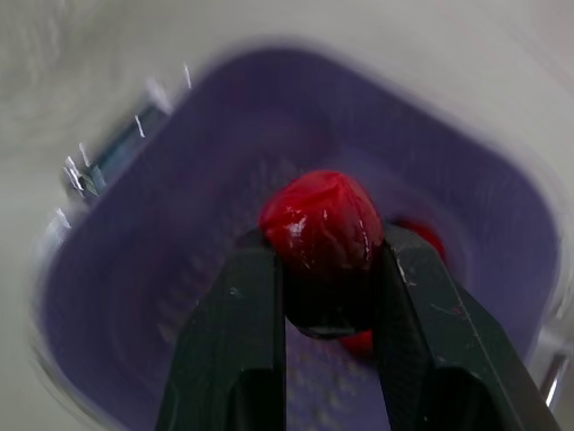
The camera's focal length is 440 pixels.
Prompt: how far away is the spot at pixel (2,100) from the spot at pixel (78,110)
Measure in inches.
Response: 1.5 in

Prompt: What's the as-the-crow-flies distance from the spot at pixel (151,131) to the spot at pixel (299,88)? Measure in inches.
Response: 2.5 in

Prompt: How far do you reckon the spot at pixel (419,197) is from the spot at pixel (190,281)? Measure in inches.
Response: 4.2 in

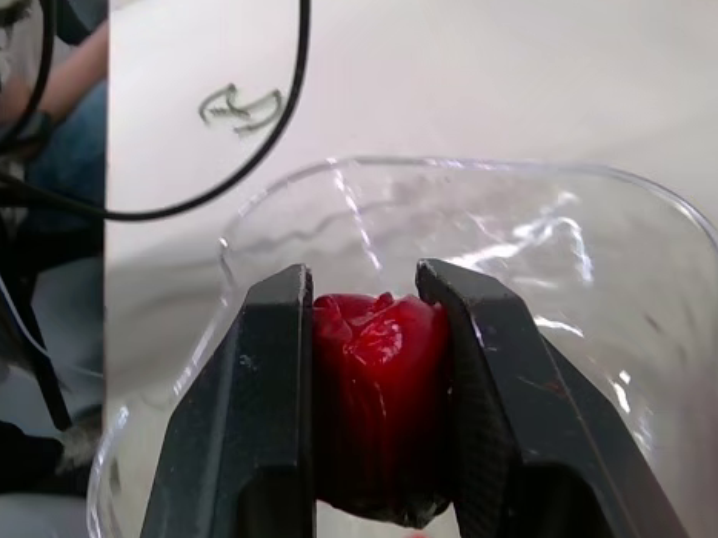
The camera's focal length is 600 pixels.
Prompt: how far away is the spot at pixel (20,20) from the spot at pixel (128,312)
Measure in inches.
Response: 5.5 in

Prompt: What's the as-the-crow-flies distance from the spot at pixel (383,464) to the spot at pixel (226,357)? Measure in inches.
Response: 0.9 in

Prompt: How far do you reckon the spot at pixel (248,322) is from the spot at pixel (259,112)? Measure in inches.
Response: 12.8 in

